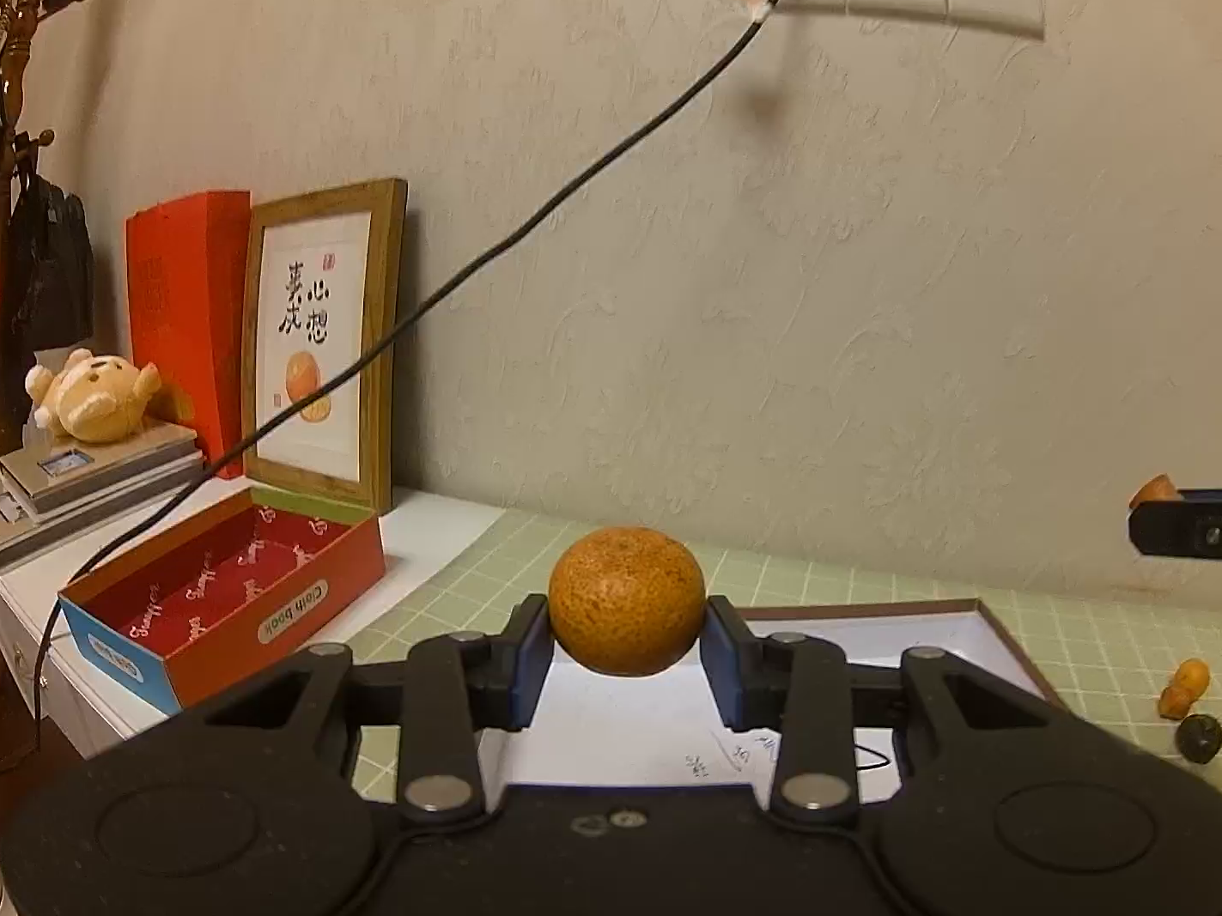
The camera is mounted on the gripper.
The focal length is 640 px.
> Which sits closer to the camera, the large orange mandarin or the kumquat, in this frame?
Looks like the large orange mandarin.
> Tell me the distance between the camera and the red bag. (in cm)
It's about 64.9 cm away.
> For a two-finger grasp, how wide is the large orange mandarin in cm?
Looks like 3.6 cm.
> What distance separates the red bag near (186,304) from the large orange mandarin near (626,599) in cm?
About 79.2 cm apart.
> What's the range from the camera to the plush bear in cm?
About 58.5 cm from the camera.
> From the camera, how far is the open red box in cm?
The depth is 47.6 cm.
